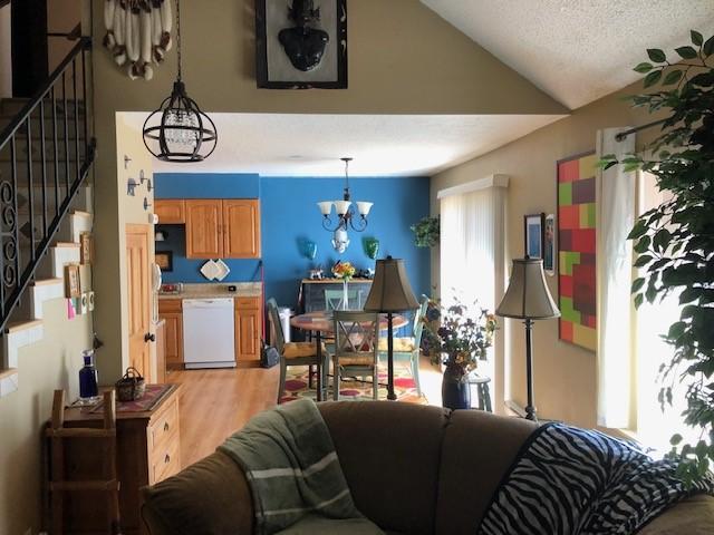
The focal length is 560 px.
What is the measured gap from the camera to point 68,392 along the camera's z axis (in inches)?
120

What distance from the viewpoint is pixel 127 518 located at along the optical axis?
114 inches

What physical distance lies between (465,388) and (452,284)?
3247mm

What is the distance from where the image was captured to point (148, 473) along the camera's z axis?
2902mm

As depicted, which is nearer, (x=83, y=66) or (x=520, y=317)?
(x=520, y=317)

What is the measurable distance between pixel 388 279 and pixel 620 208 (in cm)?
116

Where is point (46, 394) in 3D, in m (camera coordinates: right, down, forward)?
(-1.55, 0.63, 2.81)

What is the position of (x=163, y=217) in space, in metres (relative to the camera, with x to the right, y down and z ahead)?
(-2.33, -0.60, 6.79)

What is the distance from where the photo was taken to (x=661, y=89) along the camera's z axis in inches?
96.7

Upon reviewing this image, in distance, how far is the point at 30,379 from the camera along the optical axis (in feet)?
8.70

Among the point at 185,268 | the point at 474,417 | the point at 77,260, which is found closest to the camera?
the point at 474,417

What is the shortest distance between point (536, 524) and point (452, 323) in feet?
3.85

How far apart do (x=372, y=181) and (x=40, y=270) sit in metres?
5.03

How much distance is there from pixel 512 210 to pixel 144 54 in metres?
2.79

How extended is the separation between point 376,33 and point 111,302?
2.24 m

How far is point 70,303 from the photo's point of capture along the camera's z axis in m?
3.00

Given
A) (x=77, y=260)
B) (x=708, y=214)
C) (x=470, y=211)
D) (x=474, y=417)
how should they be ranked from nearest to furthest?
(x=708, y=214), (x=474, y=417), (x=77, y=260), (x=470, y=211)

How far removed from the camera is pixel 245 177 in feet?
22.5

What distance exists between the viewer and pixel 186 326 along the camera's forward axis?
6.68 metres

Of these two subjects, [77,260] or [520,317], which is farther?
[77,260]

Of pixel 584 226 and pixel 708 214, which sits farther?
pixel 584 226

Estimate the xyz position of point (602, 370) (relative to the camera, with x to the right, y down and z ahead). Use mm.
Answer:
(1245, 522, 2850)

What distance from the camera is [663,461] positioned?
1.90 meters
